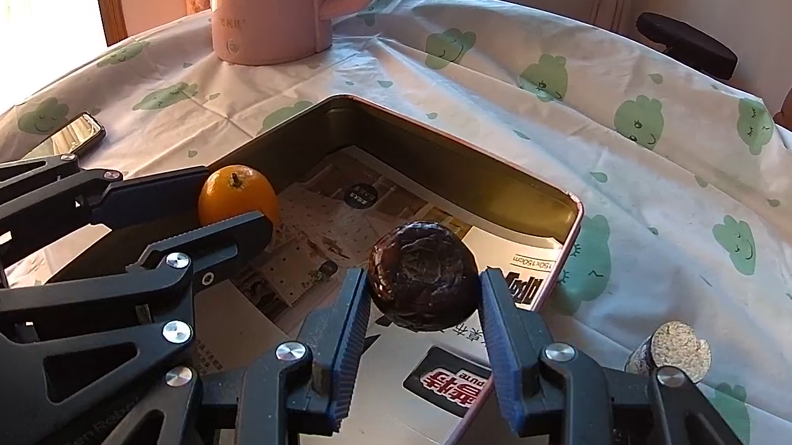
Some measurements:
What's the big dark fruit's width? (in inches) 1.3 inches
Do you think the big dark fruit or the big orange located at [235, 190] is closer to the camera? the big dark fruit
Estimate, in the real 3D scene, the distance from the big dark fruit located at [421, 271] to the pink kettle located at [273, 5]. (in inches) 12.5 inches
